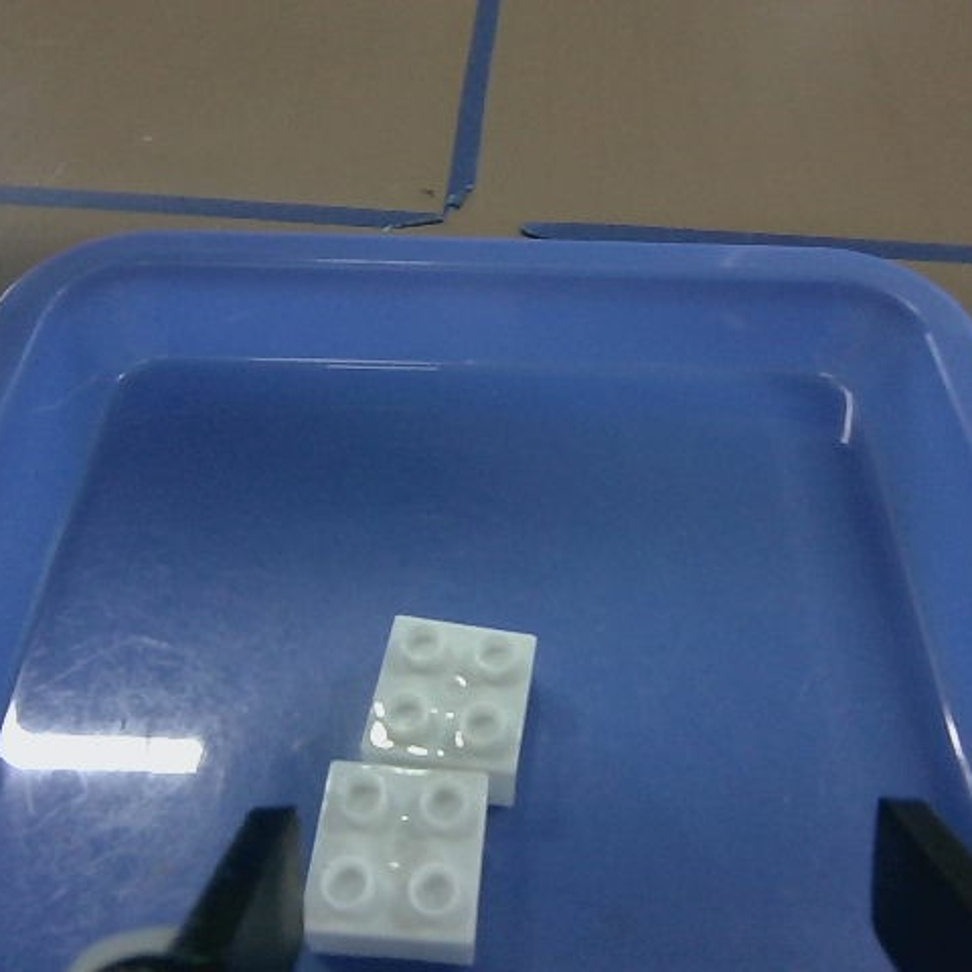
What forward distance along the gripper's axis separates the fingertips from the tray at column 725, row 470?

about 4 inches

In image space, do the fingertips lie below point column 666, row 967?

no

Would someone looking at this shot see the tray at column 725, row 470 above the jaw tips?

yes

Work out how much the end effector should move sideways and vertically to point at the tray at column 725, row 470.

2 inches to the right, then 2 inches up

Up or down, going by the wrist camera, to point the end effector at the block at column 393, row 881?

down

